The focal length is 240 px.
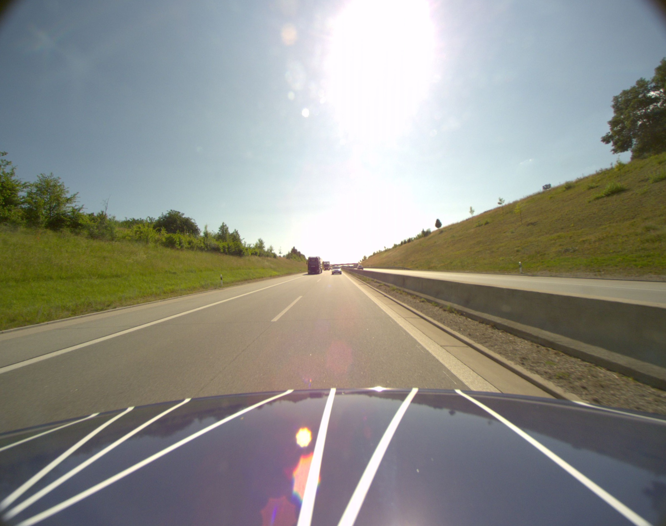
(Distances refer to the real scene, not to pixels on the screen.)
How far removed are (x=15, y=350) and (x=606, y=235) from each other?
34.5 metres

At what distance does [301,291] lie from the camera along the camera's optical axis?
16246 mm

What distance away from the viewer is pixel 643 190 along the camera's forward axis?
84.4 ft

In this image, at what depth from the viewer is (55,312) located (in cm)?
938

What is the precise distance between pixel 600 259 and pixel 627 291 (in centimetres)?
1114

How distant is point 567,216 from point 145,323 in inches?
1732

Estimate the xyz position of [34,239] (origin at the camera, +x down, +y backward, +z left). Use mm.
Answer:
(-1410, -14857, 18217)

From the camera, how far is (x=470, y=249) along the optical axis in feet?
141

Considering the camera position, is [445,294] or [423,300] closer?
[445,294]

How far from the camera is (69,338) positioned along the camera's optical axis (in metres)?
6.43

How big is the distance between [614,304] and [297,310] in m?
10.2

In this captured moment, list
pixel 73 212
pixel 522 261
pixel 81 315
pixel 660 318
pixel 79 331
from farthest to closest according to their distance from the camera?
pixel 522 261
pixel 73 212
pixel 81 315
pixel 79 331
pixel 660 318

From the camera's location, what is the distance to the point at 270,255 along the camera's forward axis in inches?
2768

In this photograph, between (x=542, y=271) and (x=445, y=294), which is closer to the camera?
(x=445, y=294)

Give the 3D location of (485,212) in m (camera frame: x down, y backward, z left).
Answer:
(-15.88, -76.79, -48.24)

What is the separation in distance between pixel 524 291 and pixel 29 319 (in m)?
19.4

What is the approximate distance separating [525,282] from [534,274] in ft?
22.4

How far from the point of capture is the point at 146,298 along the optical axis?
13.8 metres

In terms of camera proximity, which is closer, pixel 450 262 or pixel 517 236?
pixel 517 236

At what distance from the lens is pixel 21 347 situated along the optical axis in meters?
5.84

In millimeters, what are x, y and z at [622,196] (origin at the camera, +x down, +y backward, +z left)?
(-7637, -27983, -33290)

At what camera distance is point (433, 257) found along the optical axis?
53790 mm

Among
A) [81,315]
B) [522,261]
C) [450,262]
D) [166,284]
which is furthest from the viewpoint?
[450,262]
